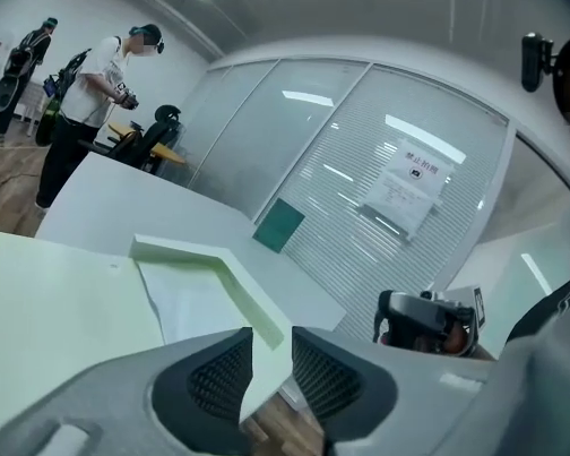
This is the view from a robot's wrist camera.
the paper near (181, 303) distance from the surface at (371, 293) (centimetres)	87.6
viewer distance to the surface at (156, 311) (centimetres)	21.2
the surface at (406, 211) ↔ the surface at (362, 160) distance (centimetres)	40.9
the surface at (362, 160) distance from viewpoint (centimetres)	99.2
